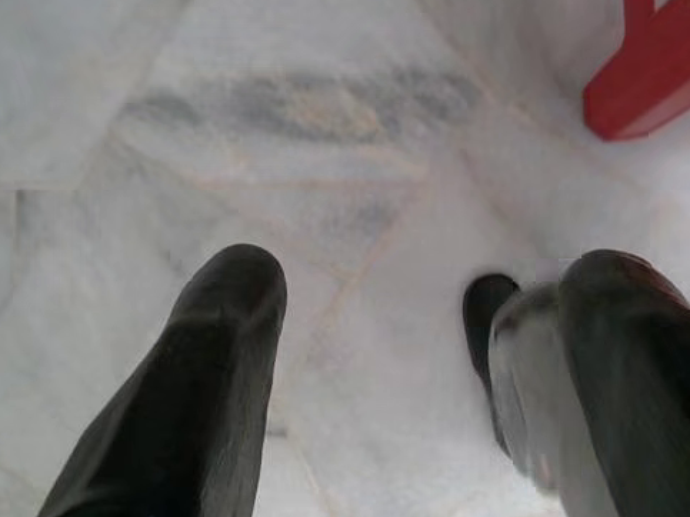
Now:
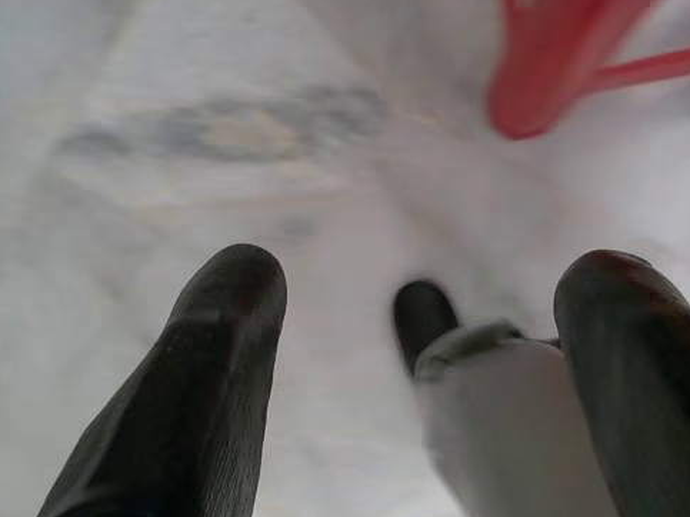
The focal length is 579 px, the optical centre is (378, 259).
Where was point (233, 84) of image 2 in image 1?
[317, 59]
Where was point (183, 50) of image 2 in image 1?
[265, 18]
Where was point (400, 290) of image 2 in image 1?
[473, 283]
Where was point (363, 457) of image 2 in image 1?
[426, 456]
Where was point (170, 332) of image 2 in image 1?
on the gripper
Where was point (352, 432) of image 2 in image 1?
[416, 429]
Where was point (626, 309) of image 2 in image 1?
on the gripper
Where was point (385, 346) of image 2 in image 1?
[456, 344]
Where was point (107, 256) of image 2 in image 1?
[171, 229]
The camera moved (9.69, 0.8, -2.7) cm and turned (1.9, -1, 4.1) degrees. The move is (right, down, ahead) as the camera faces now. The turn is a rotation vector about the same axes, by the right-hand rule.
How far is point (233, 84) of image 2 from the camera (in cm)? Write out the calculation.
Match in image 1: (317, 59)
Lens distortion: small
Corrected for the turn = (317, 59) rotated by (-1.9, 1, -4.1) degrees = (315, 85)
Parallax in x = 315 - 233 = 82 px
Pixels from centre = 315 - 378 = -63 px
Depth = (focal length · move right - pixels from centre · move ahead) / parallax = (579 · 9.69 - (-63) · (-2.7)) / 82 = (5610.51 - 170.1) / 82 = 5440.41 / 82 = 66.3 cm
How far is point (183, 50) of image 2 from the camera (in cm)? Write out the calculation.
Match in image 1: (265, 18)
Lens distortion: small
Corrected for the turn = (265, 18) rotated by (-1.9, 1, -4.1) degrees = (261, 49)
Parallax in x = 261 - 183 = 78 px
Pixels from centre = 261 - 378 = -117 px
Depth = (focal length · move right - pixels from centre · move ahead) / parallax = (579 · 9.69 - (-117) · (-2.7)) / 78 = (5610.51 - 315.9) / 78 = 5294.61 / 78 = 67.9 cm
